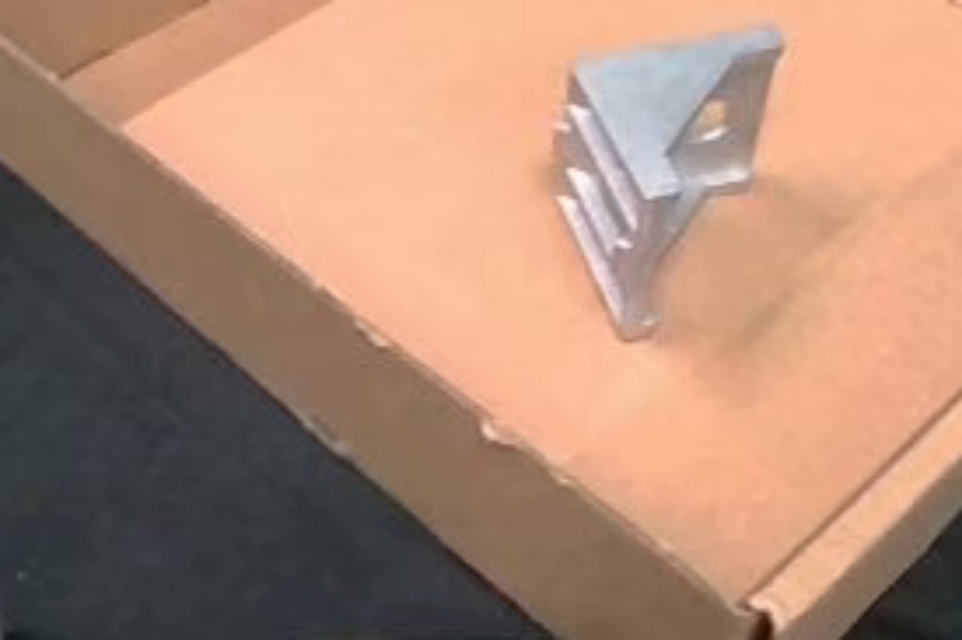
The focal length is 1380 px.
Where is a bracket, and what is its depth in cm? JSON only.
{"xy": [659, 127], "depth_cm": 24.1}
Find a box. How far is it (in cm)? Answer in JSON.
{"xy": [278, 50], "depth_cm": 31.3}
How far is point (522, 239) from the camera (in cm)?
27.3
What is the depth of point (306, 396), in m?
0.24
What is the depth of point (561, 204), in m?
0.28
